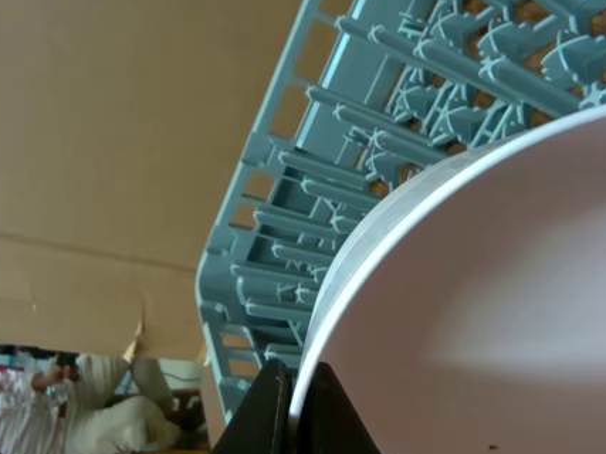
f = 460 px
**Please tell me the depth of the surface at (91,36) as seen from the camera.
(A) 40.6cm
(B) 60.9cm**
(A)

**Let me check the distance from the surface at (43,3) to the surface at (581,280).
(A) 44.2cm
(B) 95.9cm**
(A)

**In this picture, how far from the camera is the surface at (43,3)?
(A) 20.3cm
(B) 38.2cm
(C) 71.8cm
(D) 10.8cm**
(B)

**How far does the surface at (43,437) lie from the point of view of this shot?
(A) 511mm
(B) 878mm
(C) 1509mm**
(C)

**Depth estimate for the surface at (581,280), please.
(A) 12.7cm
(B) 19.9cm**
(A)

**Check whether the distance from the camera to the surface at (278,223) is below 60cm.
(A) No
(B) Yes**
(B)

